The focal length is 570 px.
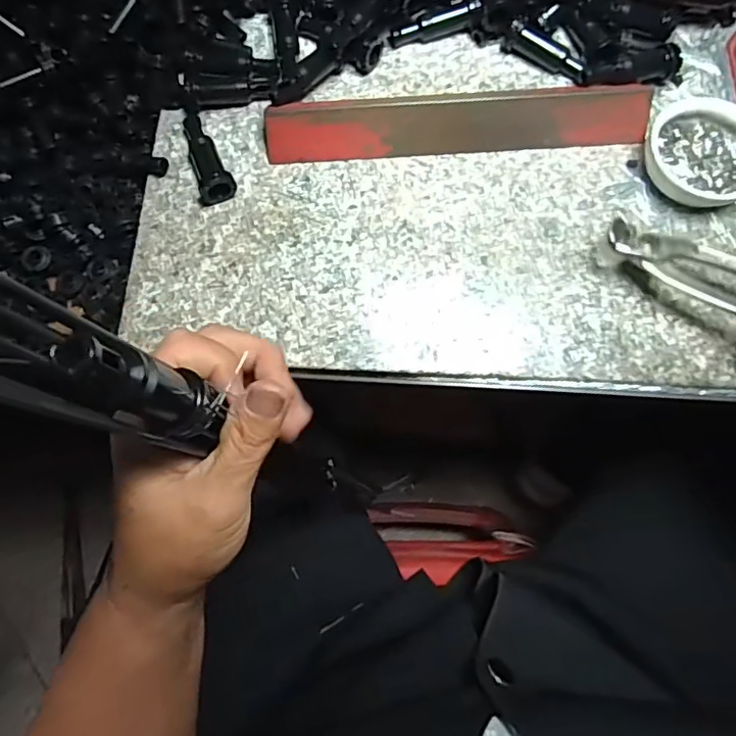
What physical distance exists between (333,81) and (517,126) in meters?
0.14

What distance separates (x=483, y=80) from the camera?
40.1 centimetres

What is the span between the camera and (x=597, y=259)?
1.219ft

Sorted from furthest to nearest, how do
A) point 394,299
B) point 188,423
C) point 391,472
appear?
point 391,472, point 394,299, point 188,423

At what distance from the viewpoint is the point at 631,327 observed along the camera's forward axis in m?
0.36

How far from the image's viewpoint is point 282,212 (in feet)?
1.24

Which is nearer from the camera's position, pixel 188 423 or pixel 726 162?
pixel 188 423

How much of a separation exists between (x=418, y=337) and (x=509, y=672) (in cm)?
17.8

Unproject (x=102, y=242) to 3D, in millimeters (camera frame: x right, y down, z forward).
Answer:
(-188, -91, 387)

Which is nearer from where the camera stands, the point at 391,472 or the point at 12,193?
the point at 12,193

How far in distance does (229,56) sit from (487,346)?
27.3 cm

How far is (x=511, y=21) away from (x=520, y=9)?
1.0cm

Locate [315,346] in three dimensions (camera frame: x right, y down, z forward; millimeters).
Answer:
(-33, -17, 359)

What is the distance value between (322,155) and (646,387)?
0.25 meters

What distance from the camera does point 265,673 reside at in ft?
1.26

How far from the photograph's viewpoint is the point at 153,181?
0.38 meters

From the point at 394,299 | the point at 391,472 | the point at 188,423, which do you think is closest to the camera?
the point at 188,423

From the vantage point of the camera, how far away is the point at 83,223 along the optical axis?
38.2 centimetres

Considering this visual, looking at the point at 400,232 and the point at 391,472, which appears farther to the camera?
the point at 391,472

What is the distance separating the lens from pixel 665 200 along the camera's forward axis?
37.7 centimetres

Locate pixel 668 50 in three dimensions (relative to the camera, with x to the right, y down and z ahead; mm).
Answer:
(210, -225, 385)

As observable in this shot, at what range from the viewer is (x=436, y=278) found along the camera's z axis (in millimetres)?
368

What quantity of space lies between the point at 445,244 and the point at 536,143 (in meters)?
0.10
